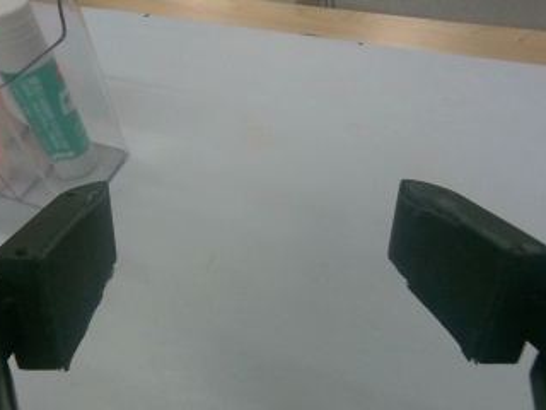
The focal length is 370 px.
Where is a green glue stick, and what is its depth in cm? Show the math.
Pixel: (4, 21)
Opposite edges: (13, 96), (58, 71)
Span in pixels = √((58 - 13)² + (96 - 71)²) = 51 px
True span ≈ 2.3 cm
Depth = focal length × true span / span in pixels = 370 × 2.3 / 51 = 16.7 cm
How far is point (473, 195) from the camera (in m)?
0.209
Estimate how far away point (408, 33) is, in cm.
36.1
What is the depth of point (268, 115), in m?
0.259
